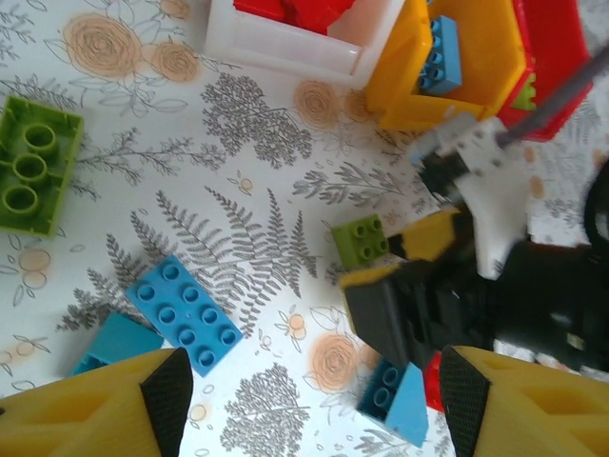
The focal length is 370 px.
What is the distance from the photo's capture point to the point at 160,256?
0.22 m

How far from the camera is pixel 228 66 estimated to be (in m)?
0.26

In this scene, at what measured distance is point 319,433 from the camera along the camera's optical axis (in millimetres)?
252

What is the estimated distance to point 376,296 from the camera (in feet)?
0.66

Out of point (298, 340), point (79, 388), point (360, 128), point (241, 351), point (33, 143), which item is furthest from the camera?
point (360, 128)

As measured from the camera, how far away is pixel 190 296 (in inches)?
8.03

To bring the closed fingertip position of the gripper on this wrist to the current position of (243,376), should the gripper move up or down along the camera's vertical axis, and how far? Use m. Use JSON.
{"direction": "down", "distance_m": 0.058}

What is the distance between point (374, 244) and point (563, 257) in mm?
123

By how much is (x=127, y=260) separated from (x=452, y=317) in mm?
176

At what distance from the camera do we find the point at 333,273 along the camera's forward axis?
0.903ft

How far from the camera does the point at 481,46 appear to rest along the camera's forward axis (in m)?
0.32

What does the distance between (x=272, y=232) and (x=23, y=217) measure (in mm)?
138

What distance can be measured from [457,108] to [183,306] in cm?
26.1

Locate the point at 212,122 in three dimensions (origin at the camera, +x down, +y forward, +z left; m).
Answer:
(-0.071, 0.245, 0.063)

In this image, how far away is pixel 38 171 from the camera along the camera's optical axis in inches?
7.10

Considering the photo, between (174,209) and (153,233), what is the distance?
0.02 metres

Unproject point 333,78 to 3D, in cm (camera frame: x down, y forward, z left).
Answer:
(-10.8, 26.4, -1.8)

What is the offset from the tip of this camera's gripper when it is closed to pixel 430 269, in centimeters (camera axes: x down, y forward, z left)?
(-1.4, 9.4, -6.1)

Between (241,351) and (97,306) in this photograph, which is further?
(241,351)

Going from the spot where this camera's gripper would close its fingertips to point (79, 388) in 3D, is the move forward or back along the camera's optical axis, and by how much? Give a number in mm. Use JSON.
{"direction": "back", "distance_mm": 23}

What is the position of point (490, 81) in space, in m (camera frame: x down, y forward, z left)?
(-0.128, 0.318, -0.158)

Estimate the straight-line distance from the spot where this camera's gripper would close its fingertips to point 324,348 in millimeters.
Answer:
177

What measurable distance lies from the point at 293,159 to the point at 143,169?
0.10 metres

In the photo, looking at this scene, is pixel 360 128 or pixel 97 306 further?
pixel 360 128

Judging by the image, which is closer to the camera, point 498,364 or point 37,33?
point 498,364

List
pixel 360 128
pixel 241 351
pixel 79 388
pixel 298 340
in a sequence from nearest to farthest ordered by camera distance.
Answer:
pixel 79 388
pixel 241 351
pixel 298 340
pixel 360 128

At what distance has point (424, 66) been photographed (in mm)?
333
